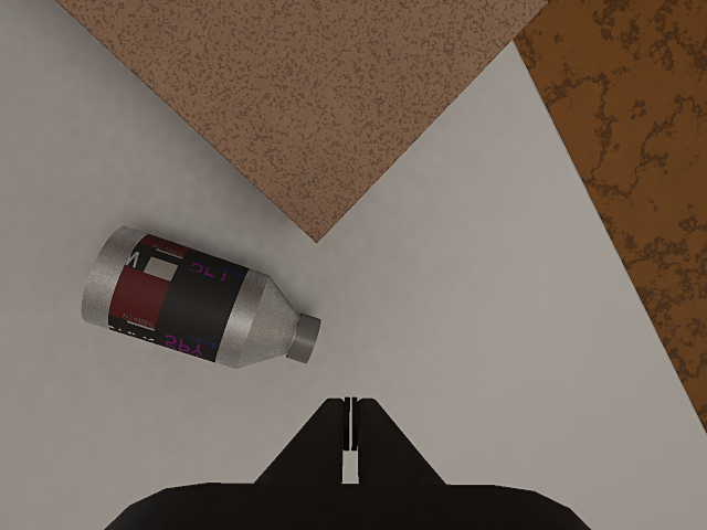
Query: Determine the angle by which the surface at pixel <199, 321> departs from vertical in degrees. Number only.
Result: 88
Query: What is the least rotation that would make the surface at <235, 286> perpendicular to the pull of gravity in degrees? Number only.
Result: 51
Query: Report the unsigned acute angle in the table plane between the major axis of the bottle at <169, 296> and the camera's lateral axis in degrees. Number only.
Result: 21
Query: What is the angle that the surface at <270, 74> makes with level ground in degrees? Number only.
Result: 0
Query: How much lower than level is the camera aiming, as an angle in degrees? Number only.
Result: 77
